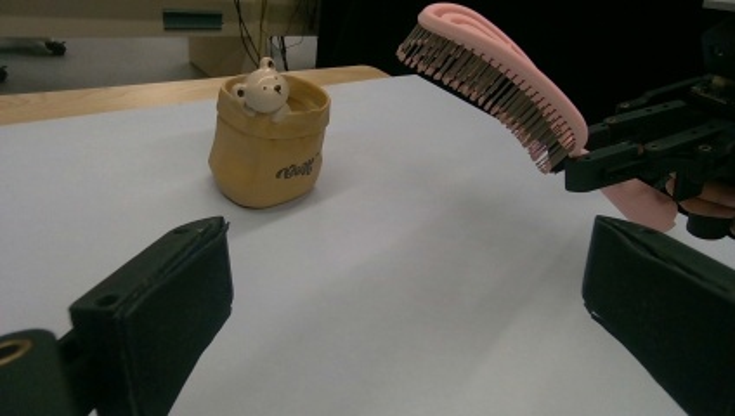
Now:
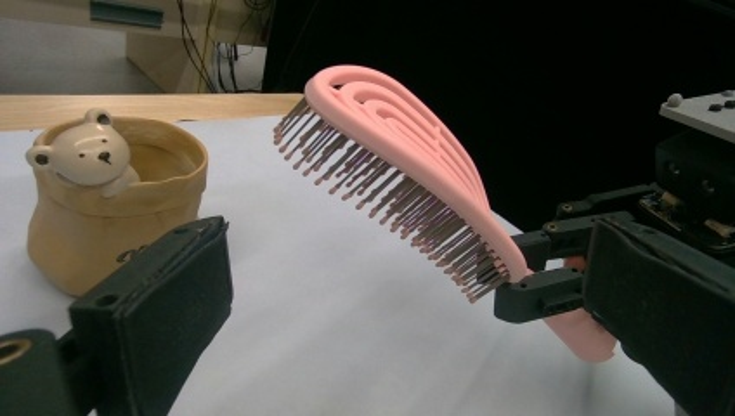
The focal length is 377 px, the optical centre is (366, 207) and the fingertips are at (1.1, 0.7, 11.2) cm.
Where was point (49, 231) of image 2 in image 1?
[231, 155]
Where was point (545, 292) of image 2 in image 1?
[606, 161]
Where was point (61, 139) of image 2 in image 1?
[250, 78]
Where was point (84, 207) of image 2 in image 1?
[259, 131]
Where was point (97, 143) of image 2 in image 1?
[272, 79]
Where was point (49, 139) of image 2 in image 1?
[239, 80]
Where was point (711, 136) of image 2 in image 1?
out of view
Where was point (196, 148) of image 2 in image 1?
[319, 92]
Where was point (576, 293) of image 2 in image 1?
[633, 161]
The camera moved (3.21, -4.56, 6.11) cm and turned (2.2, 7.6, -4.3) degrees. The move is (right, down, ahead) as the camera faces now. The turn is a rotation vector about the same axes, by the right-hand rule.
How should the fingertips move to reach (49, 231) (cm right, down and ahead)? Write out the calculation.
Match in image 1: (231, 155)
Lens distortion: small
With the camera's turn undone = (231, 155) rotated by (-2.2, -7.6, 4.3) degrees = (176, 155)
Disparity in x = 176 - 49 = 127 px
Pixels from centre = 176 - 366 = -190 px
Depth = (focal length · move right - pixels from centre · move ahead) / disparity = (377 · 3.21 - (-190) · 6.11) / 127 = (1210.17 - (-1160.9)) / 127 = 2371.07 / 127 = 18.7 cm
Right of the camera ≈ -15.9 cm
Down from the camera ≈ 1.2 cm
From the fingertips = (right, down, depth) - fingertips = (-15.9, 1.2, 18.7) - (1.1, 0.7, 11.2) = (-17.0, 0.5, 7.5) cm
Would the fingertips close on that exact spot? no
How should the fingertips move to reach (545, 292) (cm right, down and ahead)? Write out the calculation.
Match in image 1: (606, 161)
Lens distortion: small
With the camera's turn undone = (606, 161) rotated by (-2.2, -7.6, 4.3) degrees = (542, 193)
Disparity in y = 193 - 292 = -99 px
Pixels from centre = 193 - 207 = -14 px
Depth = (focal length · move down - pixels from centre · move ahead) / disparity = (377 · (-4.56) - (-14) · 6.11) / (-99) = (-1719.12 - (-85.54)) / (-99) = -1633.58 / (-99) = 16.5 cm
Right of the camera = (x - centre x) · depth / focal length = (545 - 366) · 16.5 / 377 = 7.8 cm
Down from the camera = (y - centre y) · depth / focal length = (292 - 207) · 16.5 / 377 = 3.7 cm
From the fingertips = (right, down, depth) - fingertips = (7.8, 3.7, 16.5) - (1.1, 0.7, 11.2) = (6.7, 3.0, 5.3) cm
Would the fingertips close on that exact spot? no
